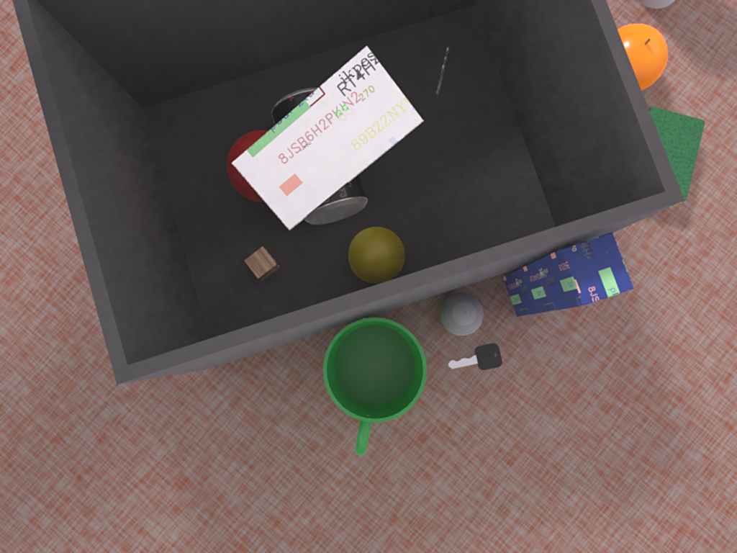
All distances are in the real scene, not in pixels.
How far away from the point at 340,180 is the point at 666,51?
1.241 feet

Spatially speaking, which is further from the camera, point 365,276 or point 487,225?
point 487,225

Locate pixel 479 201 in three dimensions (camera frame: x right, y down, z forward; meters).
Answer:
(0.118, -0.080, 0.619)

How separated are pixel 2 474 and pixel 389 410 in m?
0.40

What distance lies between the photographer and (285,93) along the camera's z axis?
633 millimetres

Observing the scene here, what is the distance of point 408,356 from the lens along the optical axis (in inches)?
23.63

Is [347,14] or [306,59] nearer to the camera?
[347,14]

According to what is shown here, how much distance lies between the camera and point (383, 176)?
62.2 cm

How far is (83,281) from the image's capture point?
61.5cm

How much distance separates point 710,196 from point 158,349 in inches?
22.44

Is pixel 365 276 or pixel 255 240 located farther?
pixel 255 240

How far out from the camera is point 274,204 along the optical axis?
17.80 inches

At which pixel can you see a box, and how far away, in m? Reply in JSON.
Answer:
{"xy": [328, 139], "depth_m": 0.438}

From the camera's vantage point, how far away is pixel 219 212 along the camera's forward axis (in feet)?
2.03

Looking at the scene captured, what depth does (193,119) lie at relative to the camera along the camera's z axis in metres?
0.63

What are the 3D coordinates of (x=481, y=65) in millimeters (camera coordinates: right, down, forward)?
(123, -230, 635)

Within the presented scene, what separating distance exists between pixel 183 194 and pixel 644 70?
487 millimetres

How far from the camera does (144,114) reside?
631 mm
